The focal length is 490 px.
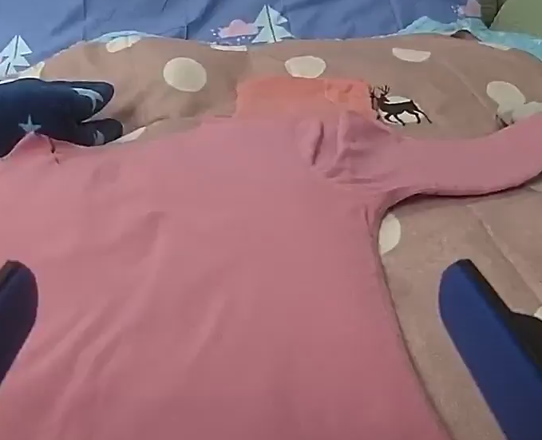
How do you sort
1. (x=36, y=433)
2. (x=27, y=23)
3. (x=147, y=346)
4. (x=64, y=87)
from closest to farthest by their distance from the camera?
(x=36, y=433) < (x=147, y=346) < (x=64, y=87) < (x=27, y=23)

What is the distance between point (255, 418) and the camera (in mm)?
245

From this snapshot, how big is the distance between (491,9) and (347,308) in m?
1.242

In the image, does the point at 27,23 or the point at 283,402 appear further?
the point at 27,23

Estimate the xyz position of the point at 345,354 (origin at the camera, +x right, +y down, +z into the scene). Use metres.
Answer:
(0.042, 0.078, 0.271)

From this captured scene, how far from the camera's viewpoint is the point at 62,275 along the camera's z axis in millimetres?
327

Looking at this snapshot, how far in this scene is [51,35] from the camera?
3.191 feet

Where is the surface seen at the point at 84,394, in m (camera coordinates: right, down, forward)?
(-0.103, 0.104, 0.254)

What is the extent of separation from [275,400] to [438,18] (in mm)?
1064

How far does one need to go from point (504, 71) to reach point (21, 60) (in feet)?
3.245

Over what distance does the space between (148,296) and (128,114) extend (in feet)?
1.406

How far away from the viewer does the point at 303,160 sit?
0.414 metres

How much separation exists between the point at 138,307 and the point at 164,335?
0.030 metres

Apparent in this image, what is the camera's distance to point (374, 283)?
12.17 inches

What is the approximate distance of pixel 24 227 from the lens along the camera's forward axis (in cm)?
36.4

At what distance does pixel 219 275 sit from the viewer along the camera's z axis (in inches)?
12.81

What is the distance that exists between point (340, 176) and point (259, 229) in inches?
3.37

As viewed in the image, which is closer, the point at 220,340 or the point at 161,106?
the point at 220,340

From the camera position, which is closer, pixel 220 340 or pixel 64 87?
pixel 220 340

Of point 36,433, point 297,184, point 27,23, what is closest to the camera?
point 36,433

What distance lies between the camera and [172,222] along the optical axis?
0.369 m

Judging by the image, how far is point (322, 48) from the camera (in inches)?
29.71

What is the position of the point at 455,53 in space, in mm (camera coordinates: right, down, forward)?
(309, -260, 732)
